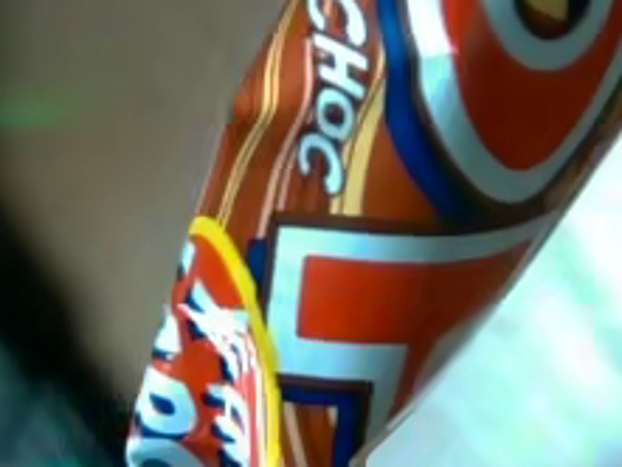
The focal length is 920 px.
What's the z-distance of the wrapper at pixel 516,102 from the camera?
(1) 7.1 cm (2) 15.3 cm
(1)
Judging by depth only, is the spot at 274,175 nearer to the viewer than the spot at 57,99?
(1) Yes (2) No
(1)
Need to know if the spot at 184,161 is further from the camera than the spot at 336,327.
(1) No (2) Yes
(2)
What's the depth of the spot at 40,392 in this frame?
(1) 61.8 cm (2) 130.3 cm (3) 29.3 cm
(3)
